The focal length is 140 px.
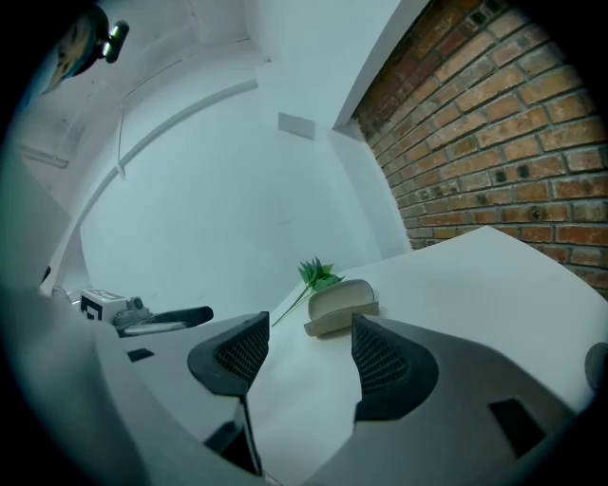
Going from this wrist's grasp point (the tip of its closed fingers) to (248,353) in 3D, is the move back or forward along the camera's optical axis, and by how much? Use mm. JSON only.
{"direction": "back", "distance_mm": 40}

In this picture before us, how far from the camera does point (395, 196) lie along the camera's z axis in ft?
2.178

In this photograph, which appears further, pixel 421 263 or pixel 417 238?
pixel 417 238

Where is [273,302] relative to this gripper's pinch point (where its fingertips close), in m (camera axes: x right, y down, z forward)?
(-0.179, 0.286, 0.668)

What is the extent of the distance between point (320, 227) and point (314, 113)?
2.139ft

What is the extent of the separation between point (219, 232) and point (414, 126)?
103.1cm

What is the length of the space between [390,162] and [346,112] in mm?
327

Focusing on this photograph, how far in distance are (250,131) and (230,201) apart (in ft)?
1.538

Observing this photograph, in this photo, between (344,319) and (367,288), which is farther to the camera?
(367,288)

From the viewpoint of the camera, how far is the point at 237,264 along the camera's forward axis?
2.439 feet

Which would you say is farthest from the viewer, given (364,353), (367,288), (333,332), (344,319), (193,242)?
(193,242)

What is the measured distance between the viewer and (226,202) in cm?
72.6

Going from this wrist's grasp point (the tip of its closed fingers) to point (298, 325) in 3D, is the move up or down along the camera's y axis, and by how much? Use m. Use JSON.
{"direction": "down", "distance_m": 0.179}

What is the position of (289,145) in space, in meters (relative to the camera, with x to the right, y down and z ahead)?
(-0.098, -0.584, 0.761)

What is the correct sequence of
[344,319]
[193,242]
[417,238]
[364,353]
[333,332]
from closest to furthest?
[364,353], [344,319], [333,332], [417,238], [193,242]

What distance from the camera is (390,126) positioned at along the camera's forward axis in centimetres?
47.1

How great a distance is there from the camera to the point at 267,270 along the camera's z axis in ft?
2.512

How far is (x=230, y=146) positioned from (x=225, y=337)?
3.287 feet

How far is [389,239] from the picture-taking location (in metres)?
0.703

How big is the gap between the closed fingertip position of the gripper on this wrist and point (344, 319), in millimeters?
194

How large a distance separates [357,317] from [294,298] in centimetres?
50.1

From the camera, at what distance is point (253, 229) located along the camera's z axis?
2.461 feet

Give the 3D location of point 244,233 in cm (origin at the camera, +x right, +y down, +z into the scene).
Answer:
(-33.2, -5.5, 74.5)

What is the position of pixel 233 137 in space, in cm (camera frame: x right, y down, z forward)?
(-44.8, -65.6, 71.3)

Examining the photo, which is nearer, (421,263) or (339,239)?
(421,263)

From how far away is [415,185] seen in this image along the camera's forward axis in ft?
1.698

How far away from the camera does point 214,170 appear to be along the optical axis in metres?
0.707
